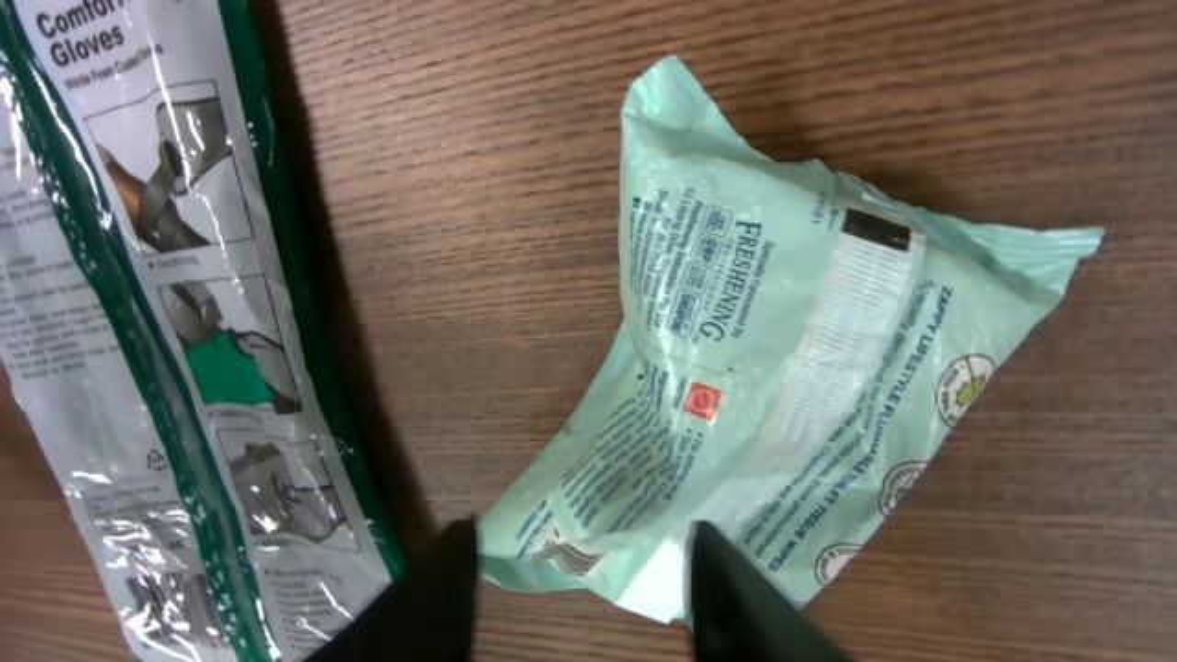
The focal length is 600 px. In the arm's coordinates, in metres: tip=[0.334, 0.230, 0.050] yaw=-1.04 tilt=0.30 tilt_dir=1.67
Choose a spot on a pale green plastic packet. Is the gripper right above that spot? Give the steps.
Pale green plastic packet: pixel (832, 306)
Spot straight below the gripper: (608, 488)
Error right in the picture ≈ 0.035 m
Error up in the picture ≈ 0.038 m
Picture right, in the arm's axes = (cos(yaw), sin(yaw)) = (cos(-1.04), sin(-1.04)) = (0.506, -0.862)
Picture up, in the arm's axes = (-sin(yaw), cos(yaw)) = (0.862, 0.506)
Move = error right * picture right + error up * picture up = 0.035 * (0.506, -0.862) + 0.038 * (0.862, 0.506) = (0.050, -0.011) m
New position = tip + move = (0.334, 0.230) + (0.050, -0.011) = (0.384, 0.219) m
Length of the move = sqrt(0.050^2 + (-0.011)^2) = 0.051 m
Lined up (within 0.02 m)? 0.051 >= 0.02, so no
